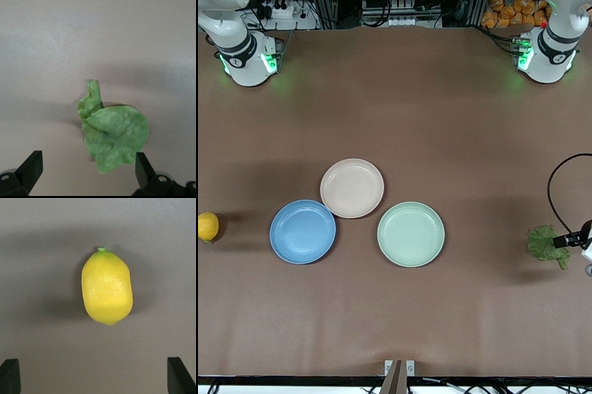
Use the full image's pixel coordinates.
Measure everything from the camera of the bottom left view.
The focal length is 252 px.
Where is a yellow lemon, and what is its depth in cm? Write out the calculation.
Pixel: (107, 287)
Edges: (101, 247), (111, 325)
Span in the image = √((111 - 101)² + (325 - 247)²) = 79 px
True span ≈ 9.3 cm
Depth = focal length · true span / span in the image = 252 · 9.3 / 79 = 29.7 cm
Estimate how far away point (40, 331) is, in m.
0.349
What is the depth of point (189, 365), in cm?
35.8
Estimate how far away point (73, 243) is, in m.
0.320
